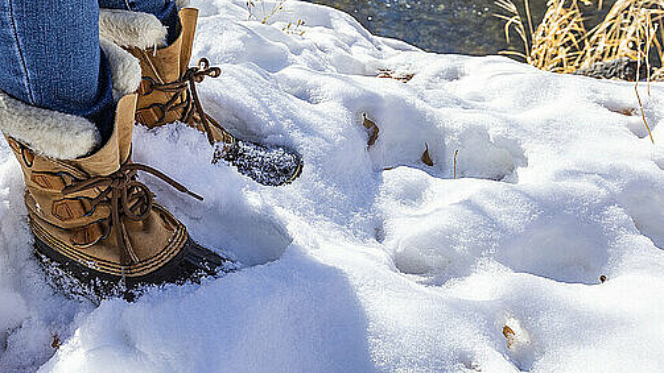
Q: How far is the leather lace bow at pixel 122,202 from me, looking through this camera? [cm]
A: 107.3 centimeters
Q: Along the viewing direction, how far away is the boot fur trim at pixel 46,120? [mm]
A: 995 millimeters
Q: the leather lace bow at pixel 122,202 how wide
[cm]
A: 11.7 centimeters
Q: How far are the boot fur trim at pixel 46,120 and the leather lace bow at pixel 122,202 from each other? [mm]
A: 128 millimeters
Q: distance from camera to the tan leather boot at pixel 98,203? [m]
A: 1.062 meters
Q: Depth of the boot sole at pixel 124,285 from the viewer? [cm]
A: 108.3 centimeters
